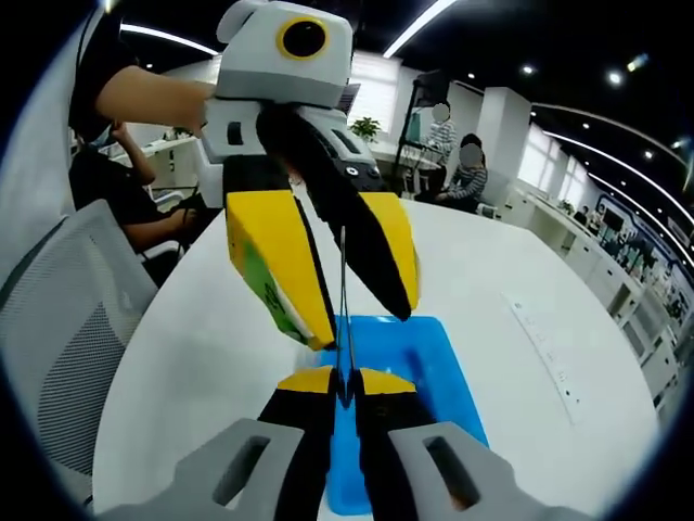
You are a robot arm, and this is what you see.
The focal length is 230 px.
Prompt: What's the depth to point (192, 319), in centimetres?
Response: 22.2 cm

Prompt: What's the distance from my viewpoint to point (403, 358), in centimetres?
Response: 23.3 cm

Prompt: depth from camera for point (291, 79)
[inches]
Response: 3.6 in

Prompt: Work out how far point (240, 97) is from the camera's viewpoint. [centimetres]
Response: 8.8 cm

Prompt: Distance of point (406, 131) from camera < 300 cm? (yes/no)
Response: yes

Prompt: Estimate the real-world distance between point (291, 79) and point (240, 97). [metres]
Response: 0.029 m

